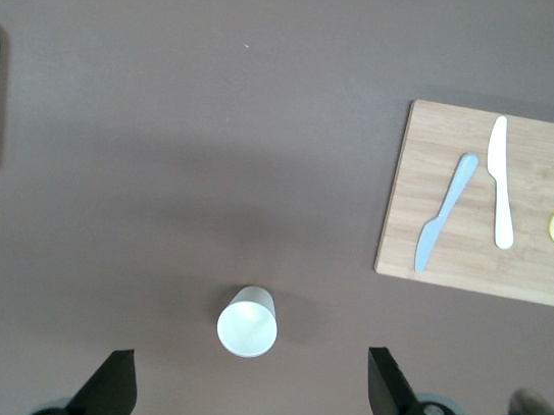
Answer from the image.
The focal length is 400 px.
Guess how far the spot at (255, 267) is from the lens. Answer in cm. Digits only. 57.4
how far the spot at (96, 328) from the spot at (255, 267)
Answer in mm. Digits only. 270
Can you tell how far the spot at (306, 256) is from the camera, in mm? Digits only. 566
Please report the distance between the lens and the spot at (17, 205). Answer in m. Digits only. 0.579
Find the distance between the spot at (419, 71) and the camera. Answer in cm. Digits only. 51.3
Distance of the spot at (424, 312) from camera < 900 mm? yes
